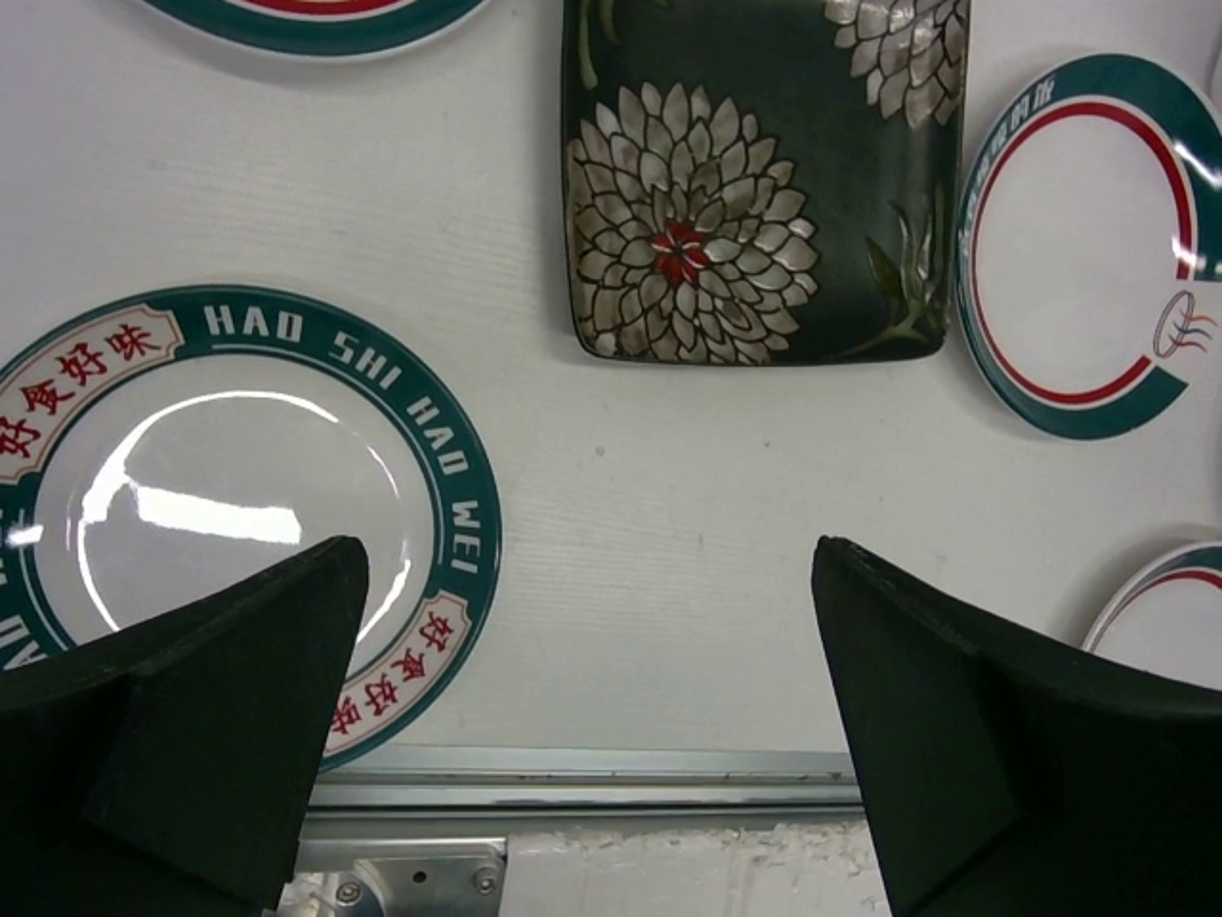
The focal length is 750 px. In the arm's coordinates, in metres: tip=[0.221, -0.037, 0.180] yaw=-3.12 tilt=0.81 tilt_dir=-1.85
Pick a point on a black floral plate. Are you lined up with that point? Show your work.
Black floral plate: at (760, 148)
Going straight down, the gripper lands at: (482, 461)
Offset right in the picture ≈ 0.128 m
Offset up in the picture ≈ 0.136 m
Picture right, in the arm's axes = (cos(yaw), sin(yaw)) = (cos(-3.12), sin(-3.12)) = (-1.000, -0.022)
Picture up, in the arm's axes = (-sin(yaw), cos(yaw)) = (0.022, -1.000)
Move = offset right × picture right + offset up × picture up = 0.128 × (-1.000, -0.022) + 0.136 × (0.022, -1.000) = (-0.125, -0.139) m
Target = tip + move = (0.221, -0.037) + (-0.125, -0.139) = (0.096, -0.176) m
Distance to move = √((-0.125)² + (-0.139)²) = 0.187 m
Lined up (within 0.02 m)? 0.187 ≥ 0.02, so no
